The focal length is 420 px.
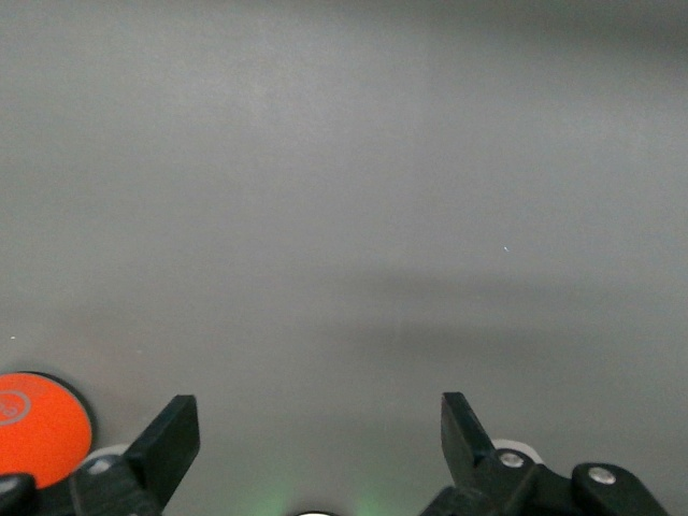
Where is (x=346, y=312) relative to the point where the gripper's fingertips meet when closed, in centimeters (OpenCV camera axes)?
(0.9, 0.9, 43.7)

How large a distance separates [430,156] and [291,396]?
40.3cm

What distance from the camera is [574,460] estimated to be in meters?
0.654

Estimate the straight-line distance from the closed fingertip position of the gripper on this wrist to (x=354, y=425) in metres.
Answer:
0.515

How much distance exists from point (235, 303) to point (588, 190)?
513 mm

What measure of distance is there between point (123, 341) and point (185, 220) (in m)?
0.210

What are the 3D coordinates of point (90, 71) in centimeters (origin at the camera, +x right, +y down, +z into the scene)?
(-32.8, -24.5, 52.8)

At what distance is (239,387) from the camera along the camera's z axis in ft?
2.064

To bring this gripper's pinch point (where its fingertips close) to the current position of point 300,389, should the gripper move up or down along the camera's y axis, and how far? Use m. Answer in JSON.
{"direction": "down", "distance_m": 0.130}

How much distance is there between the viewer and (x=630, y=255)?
1.905 feet

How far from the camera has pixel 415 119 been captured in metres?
0.540

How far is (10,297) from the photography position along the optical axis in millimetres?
598

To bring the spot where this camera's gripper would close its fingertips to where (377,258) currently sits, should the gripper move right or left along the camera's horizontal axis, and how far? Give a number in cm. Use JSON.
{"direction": "right", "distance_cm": 5.3}

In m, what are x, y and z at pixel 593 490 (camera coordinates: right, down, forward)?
(0.055, 0.051, 0.092)

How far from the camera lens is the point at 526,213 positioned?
22.34 inches

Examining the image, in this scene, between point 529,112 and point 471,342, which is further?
point 471,342

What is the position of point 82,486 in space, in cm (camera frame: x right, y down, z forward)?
(-6.5, 5.5, 10.1)

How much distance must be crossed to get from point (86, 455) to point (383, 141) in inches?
25.78

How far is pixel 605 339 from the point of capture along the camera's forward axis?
60.9 centimetres

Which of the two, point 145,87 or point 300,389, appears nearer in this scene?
point 145,87

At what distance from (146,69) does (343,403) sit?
53.6 centimetres

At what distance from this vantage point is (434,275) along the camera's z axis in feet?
1.928

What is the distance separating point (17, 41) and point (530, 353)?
80.5 cm

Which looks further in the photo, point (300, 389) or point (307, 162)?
point (300, 389)

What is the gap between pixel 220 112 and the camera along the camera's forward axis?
539 mm
